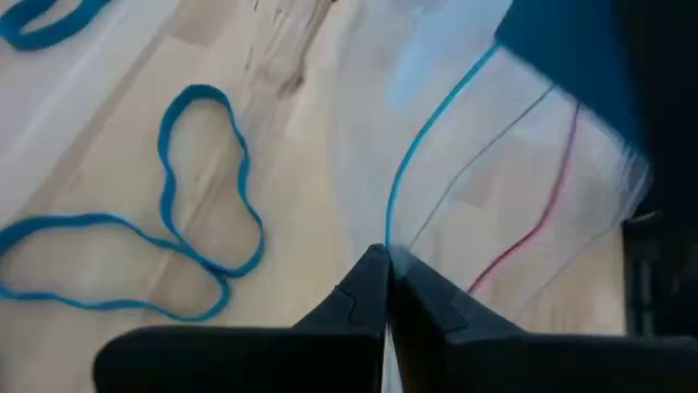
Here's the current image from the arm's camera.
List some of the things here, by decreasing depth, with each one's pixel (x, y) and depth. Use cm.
1. blue rubber band: [491, 51], 32.8 cm
2. blue rubber band: [10, 236], 23.0 cm

